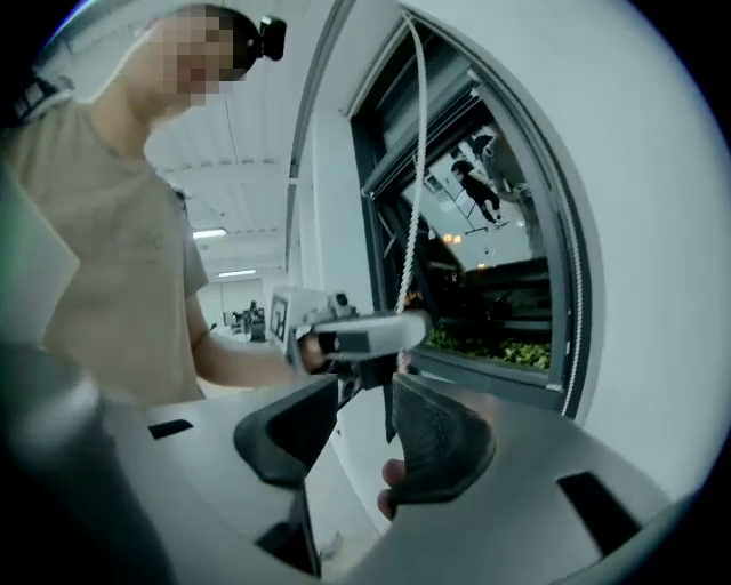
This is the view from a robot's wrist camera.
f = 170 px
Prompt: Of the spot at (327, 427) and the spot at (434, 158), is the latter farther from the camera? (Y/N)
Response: Y

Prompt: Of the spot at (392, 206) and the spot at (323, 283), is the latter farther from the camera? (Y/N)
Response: N

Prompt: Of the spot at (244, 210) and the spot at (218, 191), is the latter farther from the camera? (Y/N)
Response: N

